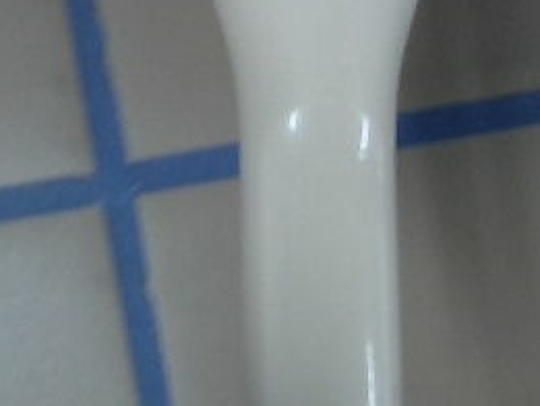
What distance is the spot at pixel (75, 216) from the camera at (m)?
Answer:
0.269 m
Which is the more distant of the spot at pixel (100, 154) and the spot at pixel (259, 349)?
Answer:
the spot at pixel (100, 154)
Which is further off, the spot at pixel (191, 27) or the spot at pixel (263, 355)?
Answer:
the spot at pixel (191, 27)
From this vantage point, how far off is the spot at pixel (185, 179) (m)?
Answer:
0.269 m
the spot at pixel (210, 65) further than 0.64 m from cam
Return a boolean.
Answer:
false
